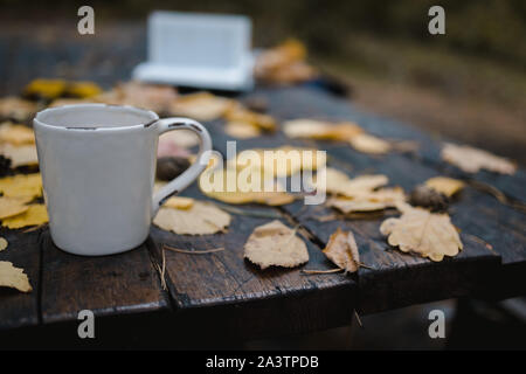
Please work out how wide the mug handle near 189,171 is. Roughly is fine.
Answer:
4 cm
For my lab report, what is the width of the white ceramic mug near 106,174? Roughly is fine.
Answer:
9 cm
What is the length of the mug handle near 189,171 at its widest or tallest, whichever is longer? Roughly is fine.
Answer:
7 cm
